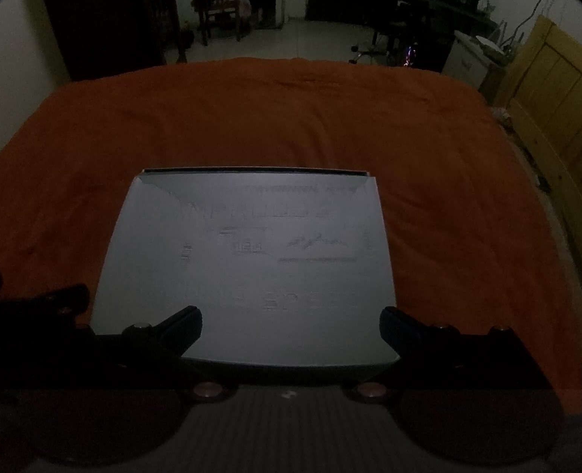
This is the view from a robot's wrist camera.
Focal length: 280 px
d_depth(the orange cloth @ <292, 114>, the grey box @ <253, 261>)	149 mm
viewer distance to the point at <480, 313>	209 mm
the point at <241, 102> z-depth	363 mm
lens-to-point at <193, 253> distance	199 mm
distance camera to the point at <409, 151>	318 mm
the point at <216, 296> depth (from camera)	182 mm
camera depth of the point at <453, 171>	303 mm
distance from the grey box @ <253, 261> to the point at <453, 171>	273 mm
